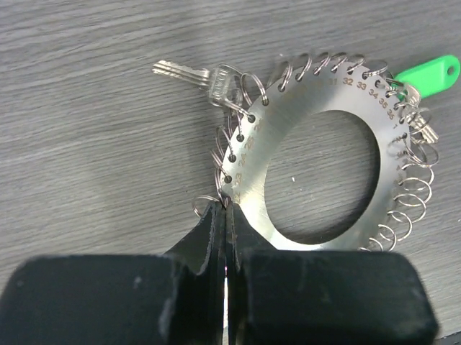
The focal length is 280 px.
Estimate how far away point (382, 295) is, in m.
0.031
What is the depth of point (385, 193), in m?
0.197
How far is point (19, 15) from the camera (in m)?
0.143
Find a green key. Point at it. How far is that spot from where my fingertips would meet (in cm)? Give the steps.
Where the fingertips would meet: at (224, 208), depth ~ 14.9 cm
Green key: at (433, 77), depth ~ 18.1 cm
Ahead = object depth - fingertip depth = 18.1 - 14.9 = 3.2 cm
Right of the fingertips ~ 13.4 cm
Down from the fingertips ~ -8.1 cm
Total distance = sqrt(ahead**2 + right**2 + down**2) = sqrt(3.2**2 + 13.4**2 + (-8.1)**2) = 16.0 cm
